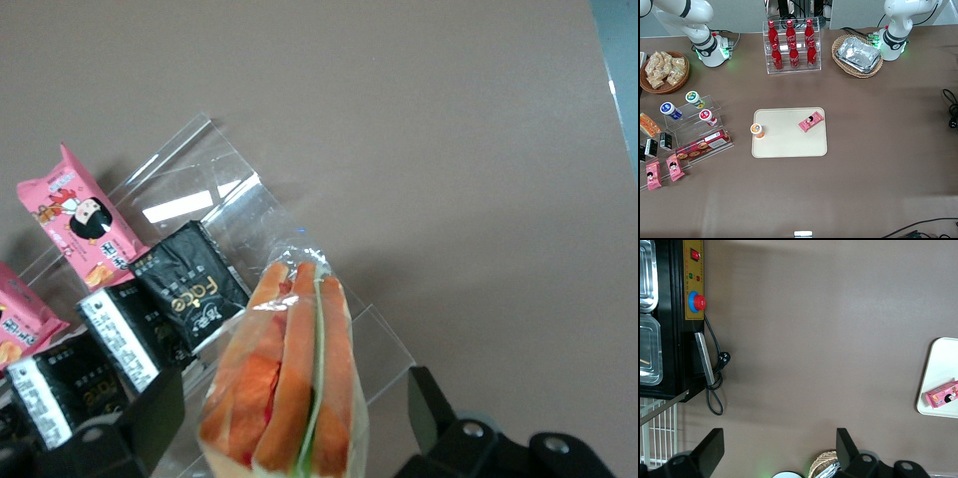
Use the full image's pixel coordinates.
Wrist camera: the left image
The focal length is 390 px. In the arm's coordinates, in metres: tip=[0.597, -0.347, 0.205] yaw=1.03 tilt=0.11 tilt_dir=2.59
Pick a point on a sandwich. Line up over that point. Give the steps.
Sandwich: at (290, 349)
Going straight down, the gripper lands at: (299, 371)
Offset right in the image ≈ -0.003 m
Offset up in the image ≈ 0.010 m
Image right, in the arm's axes = (cos(yaw), sin(yaw)) = (cos(1.03), sin(1.03)) = (0.515, 0.857)
Image up, in the arm's axes = (-sin(yaw), cos(yaw)) = (-0.857, 0.515)
Move = offset right * image right + offset up * image up = -0.003 * (0.515, 0.857) + 0.010 * (-0.857, 0.515) = (-0.010, 0.003) m
New position = tip + move = (0.597, -0.347) + (-0.010, 0.003) = (0.587, -0.344) m
Distance to move = sqrt((-0.010)^2 + 0.003^2) = 0.010 m
Already lined up (within 0.02 m)? 0.010 < 0.02, so yes
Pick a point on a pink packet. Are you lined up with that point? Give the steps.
Pink packet: at (79, 216)
Going straight down, the gripper lands at: (299, 371)
Offset right in the image ≈ -0.180 m
Offset up in the image ≈ 0.073 m
Image right, in the arm's axes = (cos(yaw), sin(yaw)) = (cos(1.03), sin(1.03)) = (0.515, 0.857)
Image up, in the arm's axes = (-sin(yaw), cos(yaw)) = (-0.857, 0.515)
Move = offset right * image right + offset up * image up = -0.180 * (0.515, 0.857) + 0.073 * (-0.857, 0.515) = (-0.155, -0.117) m
New position = tip + move = (0.597, -0.347) + (-0.155, -0.117) = (0.442, -0.464) m
Distance to move = sqrt((-0.155)^2 + (-0.117)^2) = 0.194 m
Lined up (within 0.02 m)? 0.194 >= 0.02, so no
